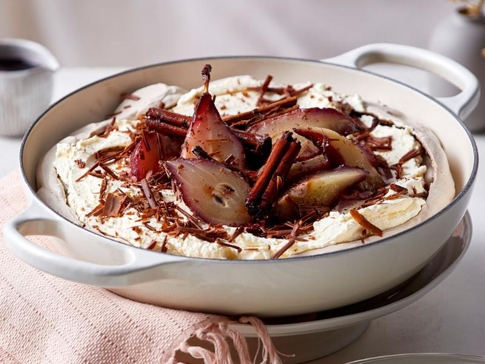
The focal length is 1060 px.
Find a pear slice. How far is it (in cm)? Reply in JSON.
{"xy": [306, 121], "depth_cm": 74.0}
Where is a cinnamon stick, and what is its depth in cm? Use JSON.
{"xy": [183, 122], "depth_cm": 73.7}
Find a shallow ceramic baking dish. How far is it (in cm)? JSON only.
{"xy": [252, 277], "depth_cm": 60.5}
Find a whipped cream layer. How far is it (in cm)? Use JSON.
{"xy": [245, 240], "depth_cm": 64.7}
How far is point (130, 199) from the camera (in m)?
0.689
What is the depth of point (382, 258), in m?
0.621
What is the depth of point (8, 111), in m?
0.995
